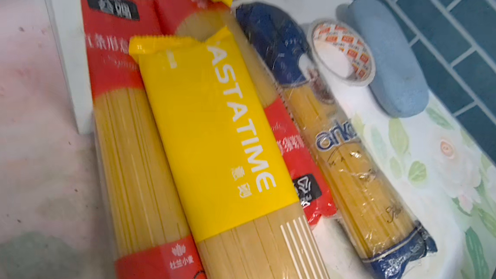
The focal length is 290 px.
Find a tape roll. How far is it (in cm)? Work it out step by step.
Position in the image: (345, 51)
Edge pixels: (312, 24), (373, 79)
Apparent size = sqrt((373 - 312)^2 + (79 - 24)^2) = 82 px
Actual size: about 9.1 cm
Distance from the camera = focal length * actual size / apparent size = 290 * 9.1 / 82 = 32.2 cm
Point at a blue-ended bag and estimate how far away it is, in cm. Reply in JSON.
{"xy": [358, 157], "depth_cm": 26.5}
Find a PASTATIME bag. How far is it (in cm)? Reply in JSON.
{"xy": [222, 140], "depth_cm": 20.6}
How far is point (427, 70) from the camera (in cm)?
45.5
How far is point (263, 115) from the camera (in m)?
0.22
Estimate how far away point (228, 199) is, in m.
0.20
